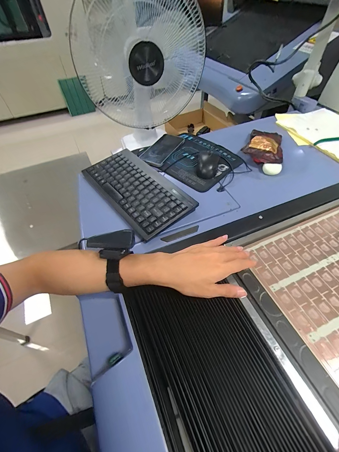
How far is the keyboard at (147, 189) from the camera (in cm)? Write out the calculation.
Endpoints: (109, 156), (172, 224)
Physical size ≈ 22.7 cm
Apparent size = √((172 - 109)² + (224 - 156)²) = 93 px
Focal length ≈ 210 px
Depth = focal length × physical size / apparent size = 210 × 22.7 / 93 = 51.3 cm
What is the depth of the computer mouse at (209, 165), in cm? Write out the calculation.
Endpoints: (207, 151), (207, 179)
Physical size ≈ 7.7 cm
Apparent size = 179 - 151 = 28 px
Depth = focal length × physical size / apparent size = 210 × 7.7 / 28 = 57.8 cm
